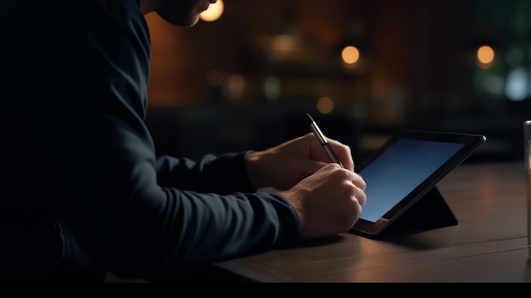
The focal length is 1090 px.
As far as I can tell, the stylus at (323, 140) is 1.5 metres from the camera.
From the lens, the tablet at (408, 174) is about 1.5 metres away.
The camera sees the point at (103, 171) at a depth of 1.2 metres.
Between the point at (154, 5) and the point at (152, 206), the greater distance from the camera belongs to the point at (154, 5).
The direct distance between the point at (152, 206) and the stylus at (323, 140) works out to 0.3 metres.
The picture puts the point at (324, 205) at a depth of 1.4 metres.
